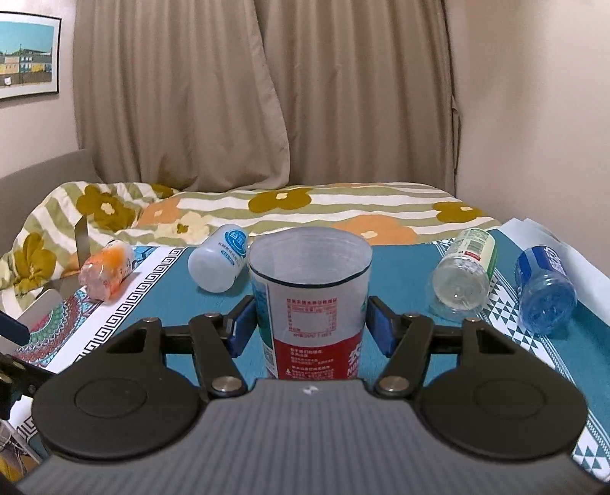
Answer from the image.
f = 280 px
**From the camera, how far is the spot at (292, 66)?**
About 125 cm from the camera.

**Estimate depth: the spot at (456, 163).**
The depth is 133 cm.

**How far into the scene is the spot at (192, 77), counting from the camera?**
124 cm, roughly.

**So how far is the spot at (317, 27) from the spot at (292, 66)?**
About 25 cm apart.

